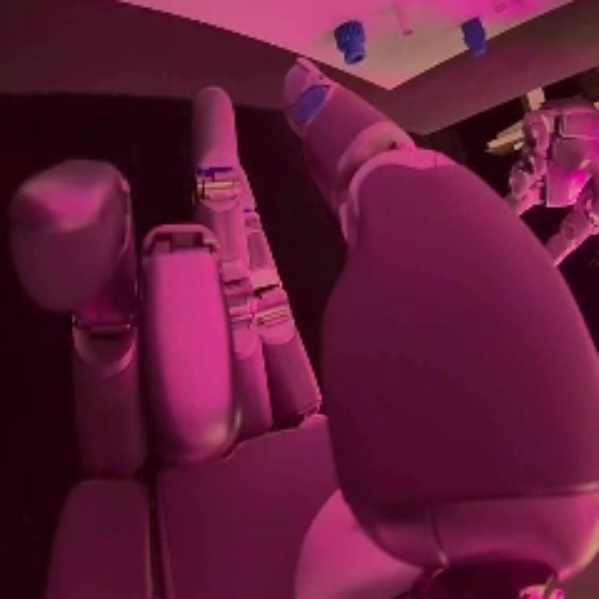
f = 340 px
Q: Ranking point (313,41) and point (512,73) by distance from the camera, which comes out farther?
1. point (313,41)
2. point (512,73)
A: 2. point (512,73)
Q: How far is point (278,73) from me, looking through this camera?
1. 26.2 cm
2. 13.1 cm
A: 1. 26.2 cm
Q: Please tell me the depth of point (492,41) as seen from the camera.
1. 59.9 cm
2. 5.7 cm
3. 12.5 cm
4. 27.3 cm
A: 4. 27.3 cm
Q: Range to point (240,83)?
1. 71.5 cm
2. 26.0 cm
3. 43.1 cm
A: 2. 26.0 cm
Q: Which one is closer to the lens, point (83,3) or point (542,41), in this image?
1. point (542,41)
2. point (83,3)
A: 2. point (83,3)
